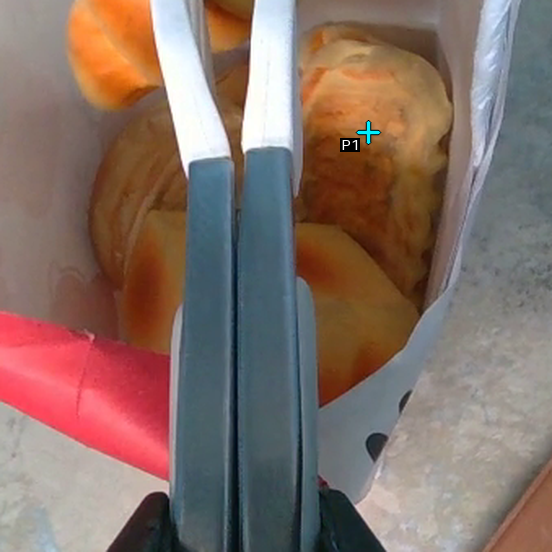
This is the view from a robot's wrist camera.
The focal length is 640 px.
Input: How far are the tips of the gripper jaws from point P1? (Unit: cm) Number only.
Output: 18
